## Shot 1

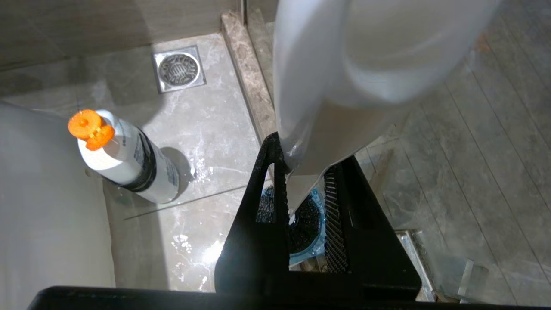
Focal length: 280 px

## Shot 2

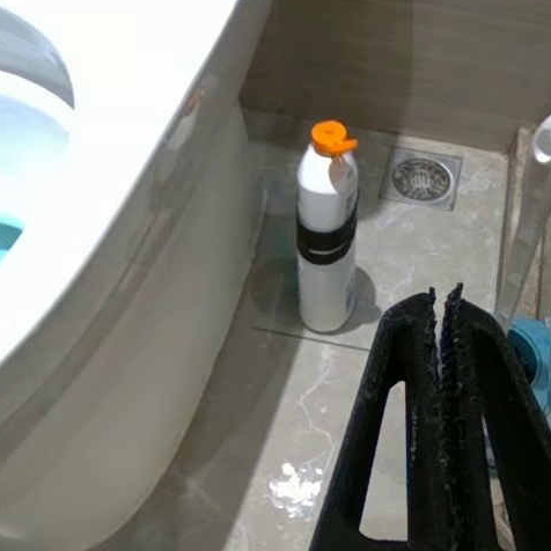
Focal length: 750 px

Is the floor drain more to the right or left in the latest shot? right
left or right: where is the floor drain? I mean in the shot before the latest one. left
